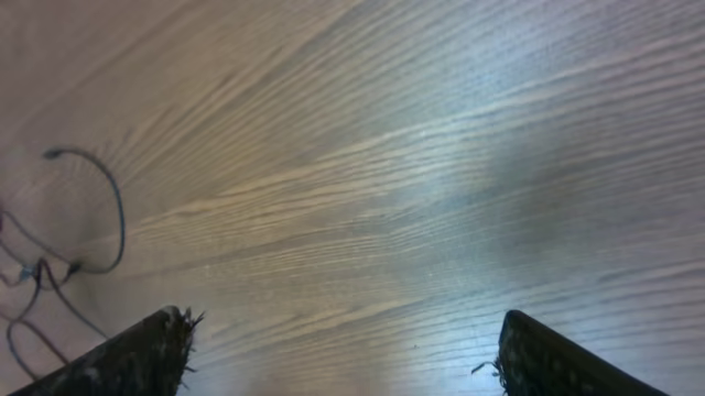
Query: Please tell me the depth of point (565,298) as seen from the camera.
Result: ~30.2 cm
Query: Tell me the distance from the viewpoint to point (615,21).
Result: ~25.4 cm
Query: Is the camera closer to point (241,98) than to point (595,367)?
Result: Nope
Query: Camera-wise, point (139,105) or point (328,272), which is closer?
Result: Point (328,272)
